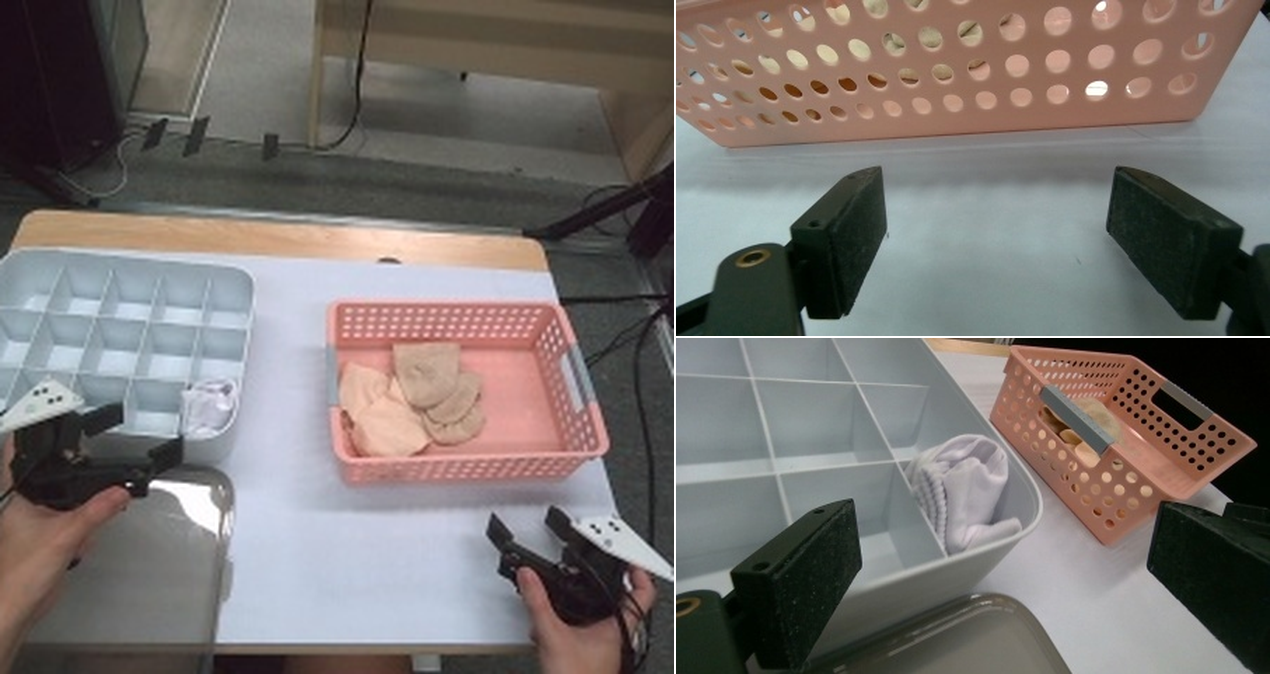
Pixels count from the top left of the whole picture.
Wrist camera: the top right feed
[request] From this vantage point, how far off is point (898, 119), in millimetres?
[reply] 148
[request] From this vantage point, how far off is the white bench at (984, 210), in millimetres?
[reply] 123
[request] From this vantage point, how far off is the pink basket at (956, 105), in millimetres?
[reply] 137
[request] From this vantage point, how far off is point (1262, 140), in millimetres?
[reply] 116
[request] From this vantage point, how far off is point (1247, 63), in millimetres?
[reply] 143
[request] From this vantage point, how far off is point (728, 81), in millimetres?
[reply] 141
